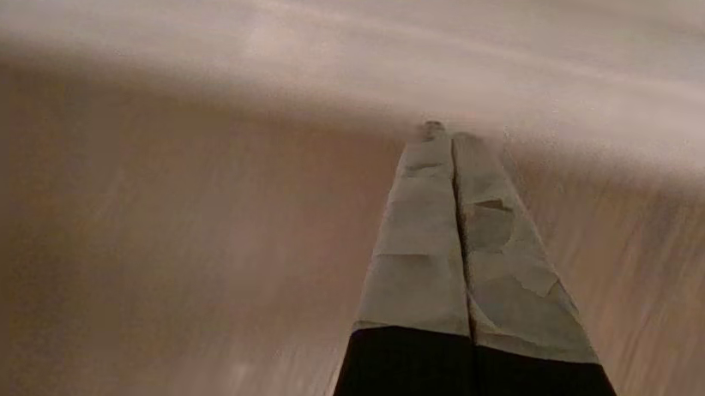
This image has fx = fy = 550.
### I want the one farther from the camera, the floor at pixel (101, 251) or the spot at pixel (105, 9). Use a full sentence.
Of the two, the floor at pixel (101, 251) and the spot at pixel (105, 9), the farther is the floor at pixel (101, 251).

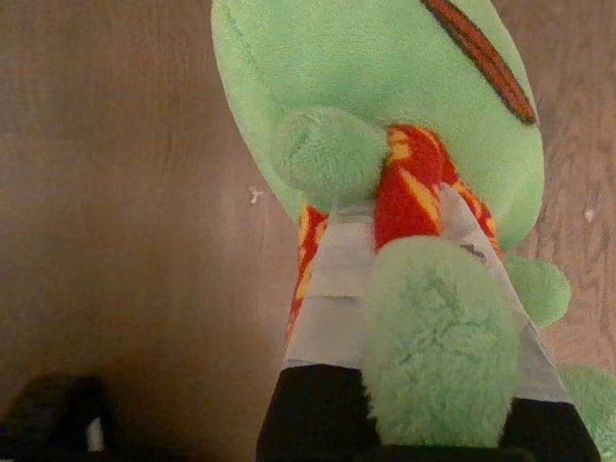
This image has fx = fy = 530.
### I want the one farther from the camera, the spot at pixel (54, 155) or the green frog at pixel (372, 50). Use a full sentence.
Of the two, the spot at pixel (54, 155) and the green frog at pixel (372, 50), the farther is the spot at pixel (54, 155).

